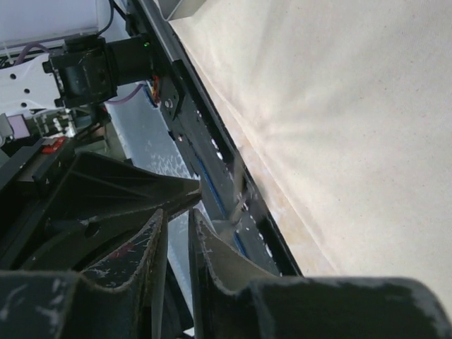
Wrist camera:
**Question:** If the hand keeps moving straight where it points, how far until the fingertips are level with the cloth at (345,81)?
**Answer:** Something like 8 cm.

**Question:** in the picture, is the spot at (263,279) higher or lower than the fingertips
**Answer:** In the picture, the spot at (263,279) appears lower than the fingertips.

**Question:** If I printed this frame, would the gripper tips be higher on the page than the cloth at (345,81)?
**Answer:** No.

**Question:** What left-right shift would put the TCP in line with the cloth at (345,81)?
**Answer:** Around 10 cm to the right.

